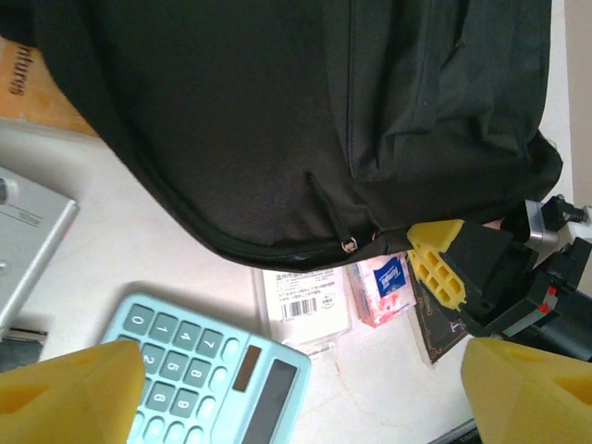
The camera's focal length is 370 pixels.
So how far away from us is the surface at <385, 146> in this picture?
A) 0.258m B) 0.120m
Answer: A
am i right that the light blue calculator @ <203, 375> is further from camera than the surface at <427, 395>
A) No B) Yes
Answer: A
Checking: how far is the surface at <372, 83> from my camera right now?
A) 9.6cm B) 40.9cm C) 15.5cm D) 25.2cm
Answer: D
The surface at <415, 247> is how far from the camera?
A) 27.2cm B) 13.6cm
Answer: A
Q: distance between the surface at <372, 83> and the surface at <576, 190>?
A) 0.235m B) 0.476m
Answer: B
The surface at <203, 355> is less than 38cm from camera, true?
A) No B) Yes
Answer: B
